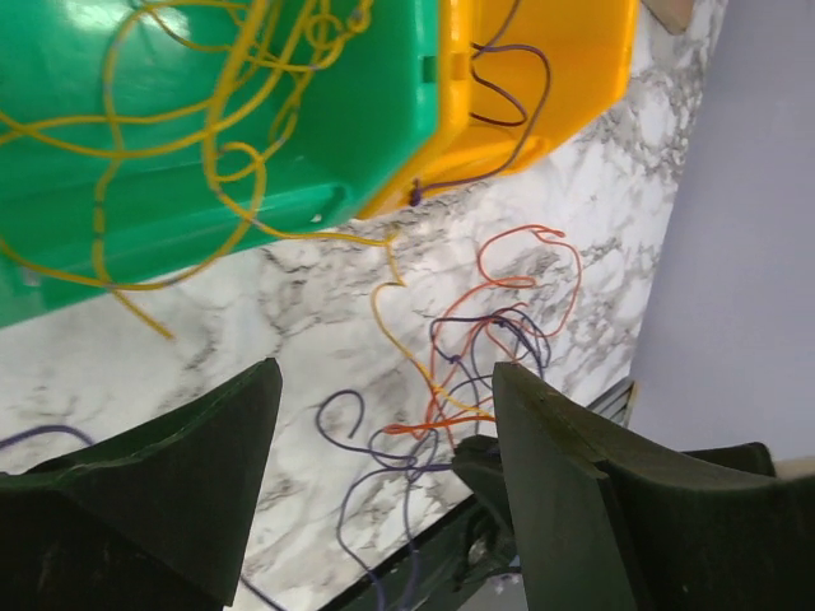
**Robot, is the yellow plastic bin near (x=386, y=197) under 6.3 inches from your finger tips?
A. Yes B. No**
A

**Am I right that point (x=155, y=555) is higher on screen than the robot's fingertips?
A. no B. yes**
A

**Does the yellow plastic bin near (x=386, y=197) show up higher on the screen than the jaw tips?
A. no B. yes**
B

